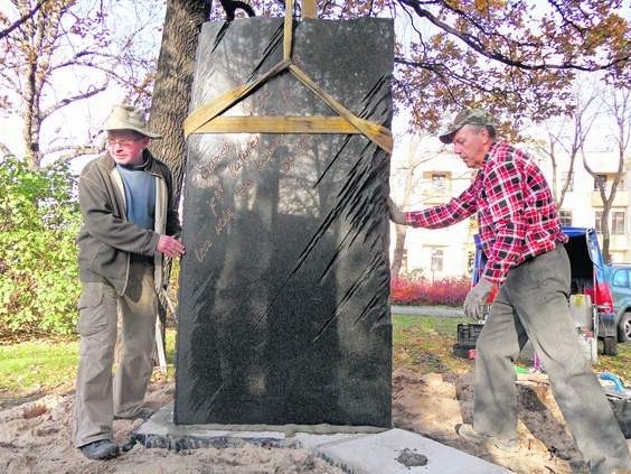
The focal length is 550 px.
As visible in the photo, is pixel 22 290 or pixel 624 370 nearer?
pixel 624 370

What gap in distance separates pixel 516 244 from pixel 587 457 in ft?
3.73

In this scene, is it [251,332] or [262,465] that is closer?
[262,465]

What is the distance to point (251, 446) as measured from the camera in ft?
9.24

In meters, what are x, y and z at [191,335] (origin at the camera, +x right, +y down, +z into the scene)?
(-0.69, 0.55, 3.10)

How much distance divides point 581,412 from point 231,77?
260 cm

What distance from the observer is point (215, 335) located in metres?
3.08

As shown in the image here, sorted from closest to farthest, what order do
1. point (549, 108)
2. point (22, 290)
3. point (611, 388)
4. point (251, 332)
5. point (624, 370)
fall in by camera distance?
point (251, 332), point (611, 388), point (624, 370), point (22, 290), point (549, 108)

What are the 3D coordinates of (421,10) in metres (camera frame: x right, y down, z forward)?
(1.45, -3.09, 7.54)

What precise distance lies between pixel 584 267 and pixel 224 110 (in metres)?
6.65

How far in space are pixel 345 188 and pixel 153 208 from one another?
3.93 feet

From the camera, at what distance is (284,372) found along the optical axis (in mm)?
3052

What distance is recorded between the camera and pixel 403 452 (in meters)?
2.62

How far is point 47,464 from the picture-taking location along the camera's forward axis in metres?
2.73

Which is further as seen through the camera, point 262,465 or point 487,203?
point 487,203

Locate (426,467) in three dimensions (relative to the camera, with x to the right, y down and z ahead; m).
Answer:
(0.49, 1.02, 2.44)

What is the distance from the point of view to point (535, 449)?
10.5 ft

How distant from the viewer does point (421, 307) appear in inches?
731

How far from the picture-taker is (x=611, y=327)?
7.78 meters

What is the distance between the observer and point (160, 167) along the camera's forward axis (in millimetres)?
3473

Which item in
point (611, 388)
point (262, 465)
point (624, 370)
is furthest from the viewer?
point (624, 370)

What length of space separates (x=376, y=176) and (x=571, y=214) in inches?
1637

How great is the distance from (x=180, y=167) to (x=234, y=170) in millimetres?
2849
